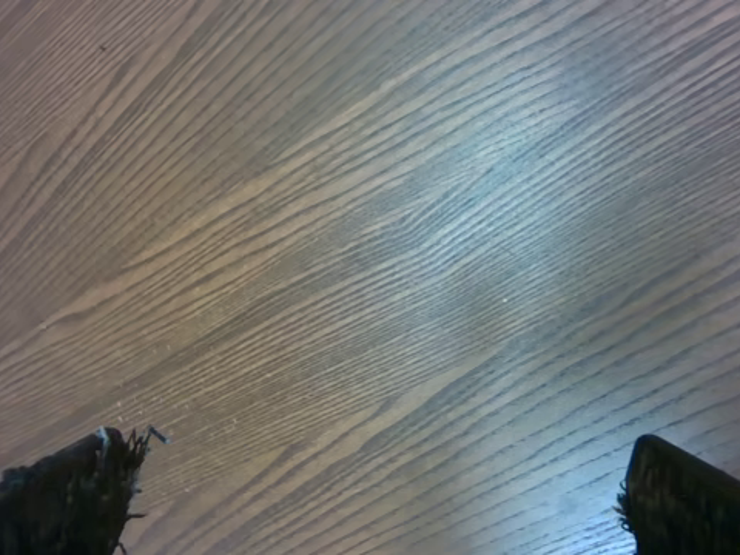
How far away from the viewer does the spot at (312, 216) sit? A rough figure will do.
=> The depth is 31cm.
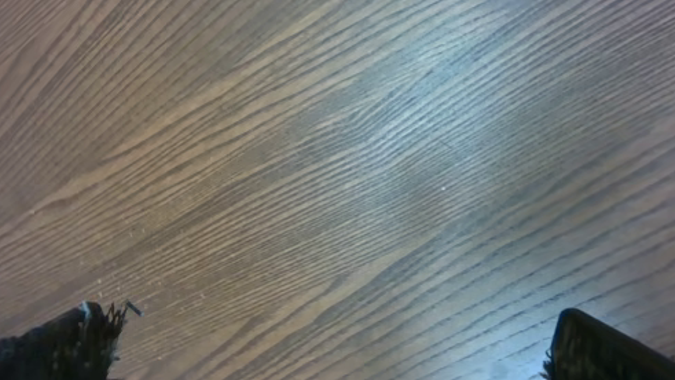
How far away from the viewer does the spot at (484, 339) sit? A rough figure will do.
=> The depth is 28cm.
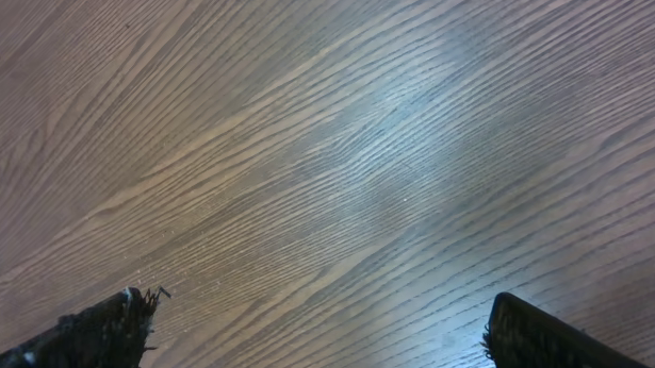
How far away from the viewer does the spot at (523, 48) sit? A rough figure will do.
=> The depth is 25cm.
